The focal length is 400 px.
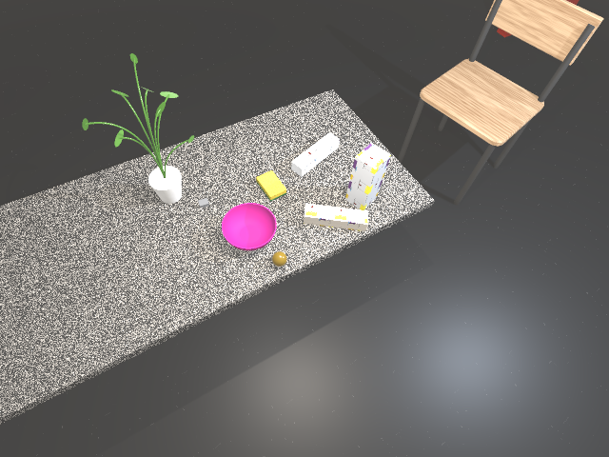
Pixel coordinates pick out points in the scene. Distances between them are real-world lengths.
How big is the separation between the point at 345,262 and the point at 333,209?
0.76 meters

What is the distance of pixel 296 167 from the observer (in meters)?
1.23

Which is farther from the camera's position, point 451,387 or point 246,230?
point 451,387

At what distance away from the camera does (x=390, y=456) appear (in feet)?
4.75

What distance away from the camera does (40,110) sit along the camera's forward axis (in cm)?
227.2

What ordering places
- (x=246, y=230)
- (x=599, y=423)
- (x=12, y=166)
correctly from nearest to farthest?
(x=246, y=230)
(x=599, y=423)
(x=12, y=166)

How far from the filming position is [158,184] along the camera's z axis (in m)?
1.11

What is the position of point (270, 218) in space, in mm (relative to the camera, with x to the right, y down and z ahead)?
(-94, -28, 1124)

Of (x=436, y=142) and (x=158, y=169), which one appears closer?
(x=158, y=169)

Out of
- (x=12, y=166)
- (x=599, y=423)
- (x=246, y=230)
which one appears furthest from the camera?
(x=12, y=166)

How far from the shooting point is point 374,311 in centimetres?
174.2

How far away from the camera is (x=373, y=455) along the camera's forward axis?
1447mm

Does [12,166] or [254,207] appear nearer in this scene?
[254,207]

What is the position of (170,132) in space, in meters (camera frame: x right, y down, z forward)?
(-0.742, -0.531, 2.240)

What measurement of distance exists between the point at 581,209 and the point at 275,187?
5.887 feet

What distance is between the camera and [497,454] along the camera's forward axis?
4.830 feet

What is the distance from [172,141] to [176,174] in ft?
3.89

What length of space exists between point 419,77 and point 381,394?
2001 millimetres

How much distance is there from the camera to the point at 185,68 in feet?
8.36

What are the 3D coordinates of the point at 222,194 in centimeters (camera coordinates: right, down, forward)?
(-24.4, -10.0, 119.7)

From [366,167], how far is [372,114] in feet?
4.85

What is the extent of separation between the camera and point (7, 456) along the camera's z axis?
138.1 centimetres

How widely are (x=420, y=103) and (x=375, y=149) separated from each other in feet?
3.12
